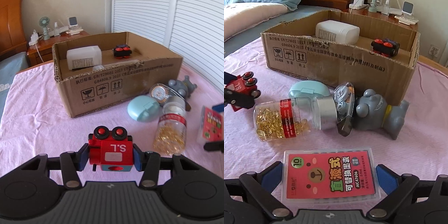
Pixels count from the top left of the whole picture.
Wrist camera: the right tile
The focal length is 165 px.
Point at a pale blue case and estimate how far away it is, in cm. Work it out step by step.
Pixel: (309, 90)
Edge pixels: (290, 88), (329, 91)
Apparent size = √((329 - 290)² + (91 - 88)²) = 39 px
Actual size ≈ 5.7 cm
Depth = focal length × actual size / apparent size = 165 × 5.7 / 39 = 24.1 cm
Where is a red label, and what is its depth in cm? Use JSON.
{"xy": [330, 173], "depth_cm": 12.9}
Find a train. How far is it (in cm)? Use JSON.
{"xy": [243, 86], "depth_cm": 20.0}
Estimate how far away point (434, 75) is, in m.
0.319
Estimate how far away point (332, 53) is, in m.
0.207
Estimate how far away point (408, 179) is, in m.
0.084
